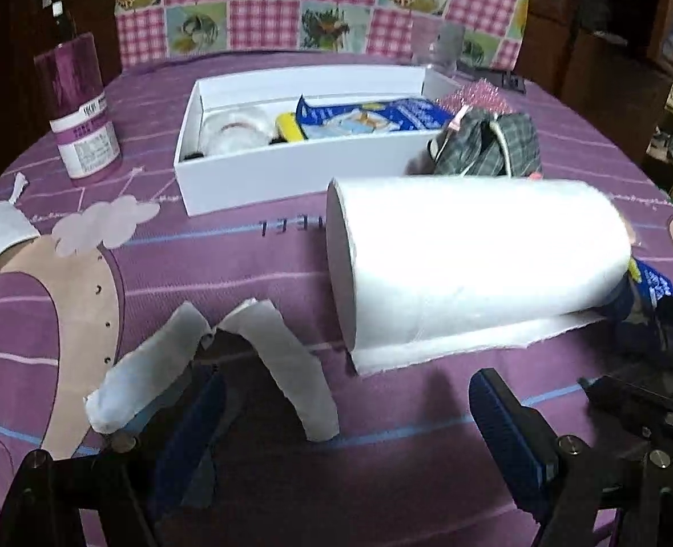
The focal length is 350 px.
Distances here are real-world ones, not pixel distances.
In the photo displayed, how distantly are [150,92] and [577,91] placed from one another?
2.694 ft

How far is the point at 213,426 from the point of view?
0.310 feet

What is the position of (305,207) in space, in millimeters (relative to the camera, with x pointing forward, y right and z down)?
(215, -20, -41)

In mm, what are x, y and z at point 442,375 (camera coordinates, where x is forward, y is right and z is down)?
(140, 45, 43)

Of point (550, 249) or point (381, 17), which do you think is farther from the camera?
point (381, 17)

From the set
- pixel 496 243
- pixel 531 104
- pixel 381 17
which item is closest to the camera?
pixel 496 243

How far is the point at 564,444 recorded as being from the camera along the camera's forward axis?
2.57 inches

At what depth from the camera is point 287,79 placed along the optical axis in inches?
13.10

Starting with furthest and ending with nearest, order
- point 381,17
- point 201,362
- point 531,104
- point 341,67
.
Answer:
point 381,17 → point 531,104 → point 341,67 → point 201,362

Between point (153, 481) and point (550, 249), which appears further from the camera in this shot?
point (550, 249)

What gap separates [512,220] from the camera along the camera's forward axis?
122 mm

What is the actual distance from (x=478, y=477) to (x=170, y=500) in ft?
0.35

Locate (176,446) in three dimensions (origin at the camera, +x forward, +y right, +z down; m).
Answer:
(0.070, -0.039, 0.041)

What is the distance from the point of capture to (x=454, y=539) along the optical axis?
93 millimetres

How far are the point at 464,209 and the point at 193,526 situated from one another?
15.4cm

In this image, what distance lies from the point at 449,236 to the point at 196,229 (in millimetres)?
152

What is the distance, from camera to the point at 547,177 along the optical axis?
0.874ft

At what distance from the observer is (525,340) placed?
0.447ft

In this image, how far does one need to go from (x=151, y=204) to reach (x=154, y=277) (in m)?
0.08

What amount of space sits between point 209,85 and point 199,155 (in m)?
0.17

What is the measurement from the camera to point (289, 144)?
0.636 feet

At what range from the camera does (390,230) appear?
0.374ft

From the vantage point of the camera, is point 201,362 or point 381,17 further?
point 381,17
